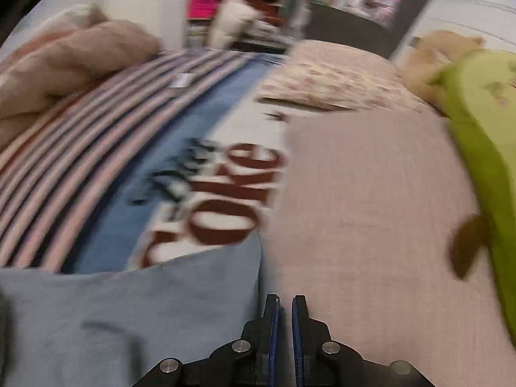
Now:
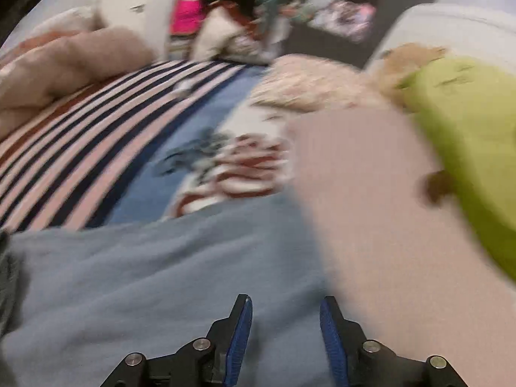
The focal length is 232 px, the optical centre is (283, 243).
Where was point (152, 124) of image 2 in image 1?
[138, 133]
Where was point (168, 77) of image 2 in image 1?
[171, 70]
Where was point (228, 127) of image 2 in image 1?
[220, 133]
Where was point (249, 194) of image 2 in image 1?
[222, 236]
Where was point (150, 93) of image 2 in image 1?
[147, 91]
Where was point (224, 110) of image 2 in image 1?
[222, 109]
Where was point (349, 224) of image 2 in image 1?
hidden
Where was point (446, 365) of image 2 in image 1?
on the gripper
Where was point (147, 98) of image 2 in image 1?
[143, 98]
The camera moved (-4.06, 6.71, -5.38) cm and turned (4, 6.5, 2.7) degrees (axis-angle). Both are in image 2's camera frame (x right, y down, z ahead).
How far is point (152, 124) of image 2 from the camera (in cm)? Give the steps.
Same point in image 1: (138, 133)
Lens distortion: too large to triangulate
Depth ≈ 32.9 cm
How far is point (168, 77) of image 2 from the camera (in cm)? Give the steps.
Same point in image 1: (171, 70)
Lens distortion: too large to triangulate
Depth ≈ 52.3 cm
